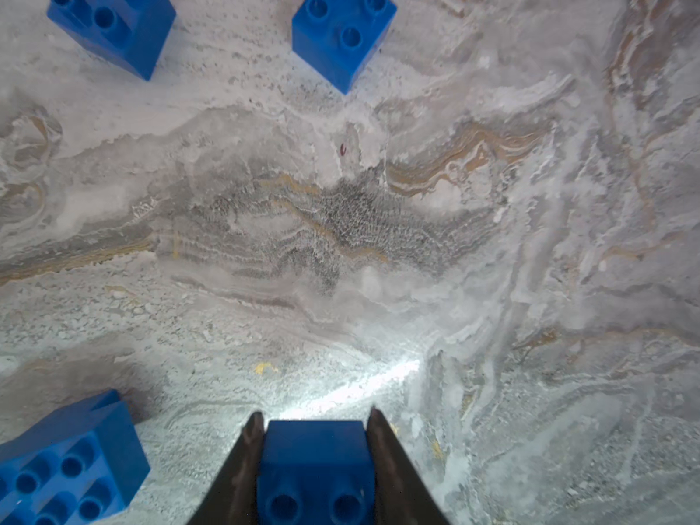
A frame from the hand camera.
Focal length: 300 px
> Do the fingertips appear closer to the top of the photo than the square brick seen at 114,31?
No
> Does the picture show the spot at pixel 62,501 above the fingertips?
No
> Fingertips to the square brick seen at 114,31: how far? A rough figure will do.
About 15 cm
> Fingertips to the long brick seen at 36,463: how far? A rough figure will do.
About 10 cm
